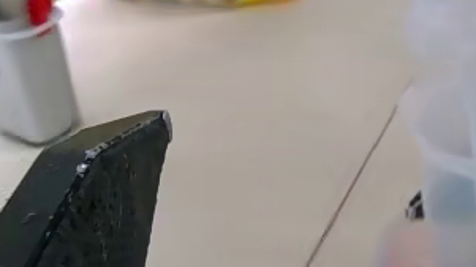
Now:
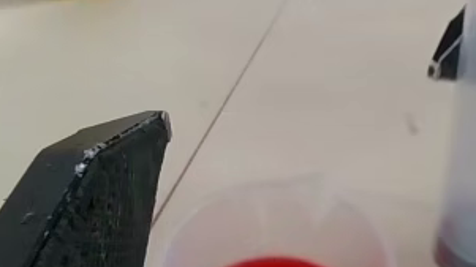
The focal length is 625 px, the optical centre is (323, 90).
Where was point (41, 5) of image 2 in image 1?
[215, 15]
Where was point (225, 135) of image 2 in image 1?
[394, 149]
